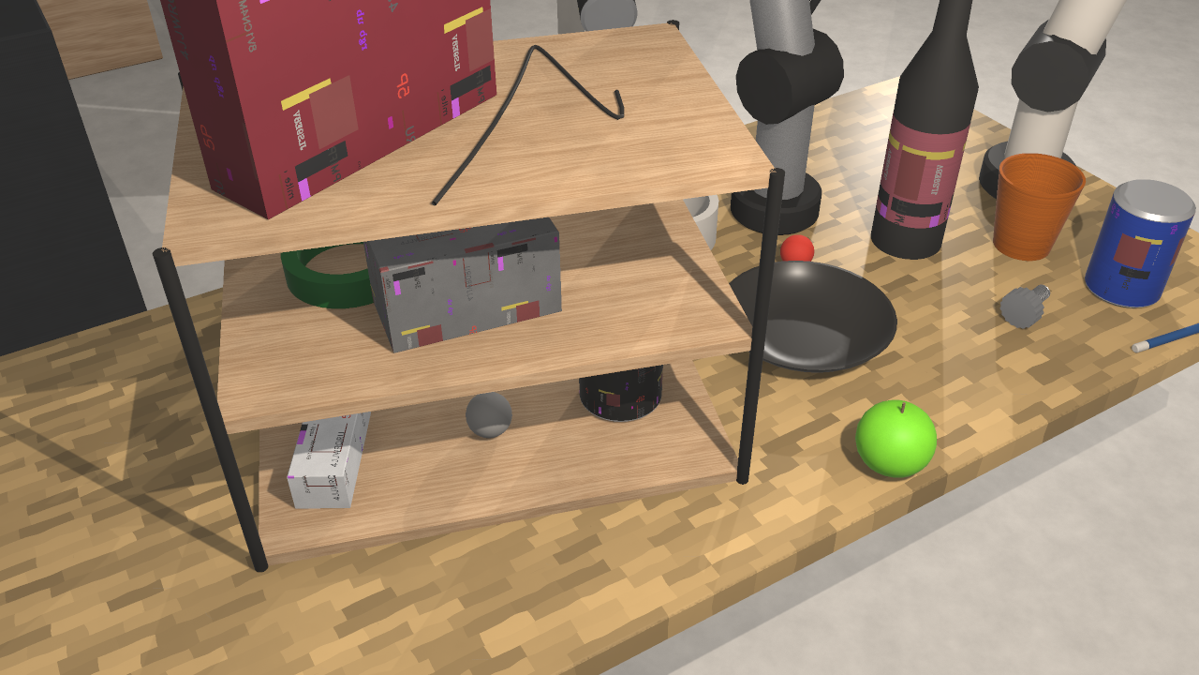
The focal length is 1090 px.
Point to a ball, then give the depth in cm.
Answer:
(488, 414), 91.5 cm

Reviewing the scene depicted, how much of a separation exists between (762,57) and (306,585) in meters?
0.660

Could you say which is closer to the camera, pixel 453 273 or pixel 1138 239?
pixel 453 273

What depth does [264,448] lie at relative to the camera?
0.932 m

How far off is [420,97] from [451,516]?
332mm

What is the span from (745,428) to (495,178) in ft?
0.979

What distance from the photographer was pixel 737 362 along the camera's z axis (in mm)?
1034

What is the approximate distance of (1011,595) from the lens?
1.591m

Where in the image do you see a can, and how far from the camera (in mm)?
(1139,243), 1045 mm

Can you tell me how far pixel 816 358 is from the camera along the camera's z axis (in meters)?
1.031

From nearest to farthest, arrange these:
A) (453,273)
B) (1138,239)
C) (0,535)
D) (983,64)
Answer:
(453,273)
(0,535)
(1138,239)
(983,64)

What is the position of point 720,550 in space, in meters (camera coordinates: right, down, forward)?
(0.096, 0.168, 0.859)

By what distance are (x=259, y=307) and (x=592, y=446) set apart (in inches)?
11.65

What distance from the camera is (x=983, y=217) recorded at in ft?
4.016

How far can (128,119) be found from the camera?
2.720m

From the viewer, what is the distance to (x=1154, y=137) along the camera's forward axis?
262.6 centimetres

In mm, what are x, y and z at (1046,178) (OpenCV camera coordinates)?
(478, -170, 1163)

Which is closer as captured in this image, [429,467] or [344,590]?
[344,590]

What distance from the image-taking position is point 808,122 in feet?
3.741
